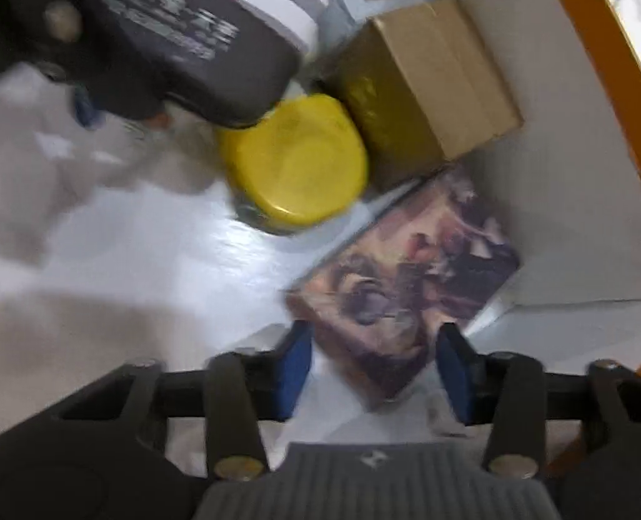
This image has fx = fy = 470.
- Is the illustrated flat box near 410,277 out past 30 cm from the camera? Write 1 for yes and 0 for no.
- 0
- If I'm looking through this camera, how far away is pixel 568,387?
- 8.3 cm.
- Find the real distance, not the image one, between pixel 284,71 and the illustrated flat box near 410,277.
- 9.8 cm.
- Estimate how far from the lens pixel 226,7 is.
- 10.7 cm.
